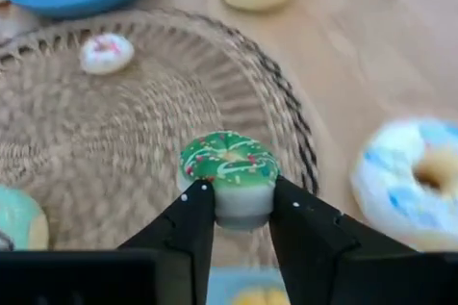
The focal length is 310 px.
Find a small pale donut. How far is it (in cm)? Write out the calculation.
Location: (107, 51)
Edges: (80, 54), (133, 54)
Span in the image = 133 - 80 = 53 px
True span ≈ 4.7 cm
Depth = focal length · true span / span in the image = 310 · 4.7 / 53 = 27.5 cm
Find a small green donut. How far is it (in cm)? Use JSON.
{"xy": [226, 160], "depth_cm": 10.5}
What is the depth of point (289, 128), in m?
0.229
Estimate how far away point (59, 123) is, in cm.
25.2
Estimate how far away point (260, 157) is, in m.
0.107
